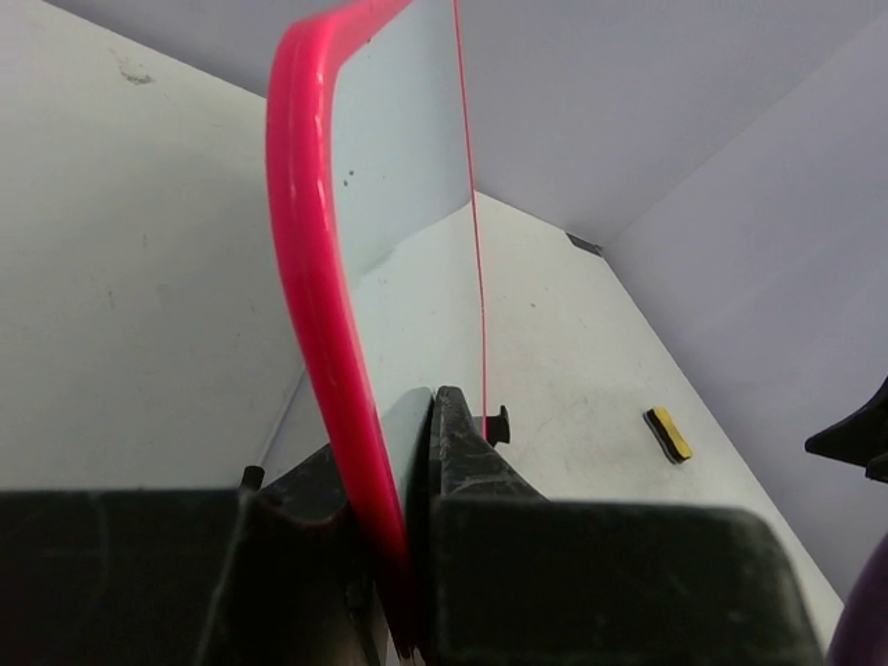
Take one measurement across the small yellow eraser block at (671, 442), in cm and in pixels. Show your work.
Physical span ≈ 7.2 cm
Opposite edges: (652, 408), (683, 461)
Span in pixels = sqrt((683 - 652)^2 + (461 - 408)^2) = 61 px
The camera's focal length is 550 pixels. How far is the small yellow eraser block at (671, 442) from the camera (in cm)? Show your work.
Distance = focal length * physical span / span in pixels = 550 * 7.2 / 61 = 64.9 cm
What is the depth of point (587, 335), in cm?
71.6
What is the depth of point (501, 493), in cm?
7.9
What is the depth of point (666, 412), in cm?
70.9
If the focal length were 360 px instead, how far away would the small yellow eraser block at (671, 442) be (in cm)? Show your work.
Distance = focal length * physical span / span in pixels = 360 * 7.2 / 61 = 42.5 cm
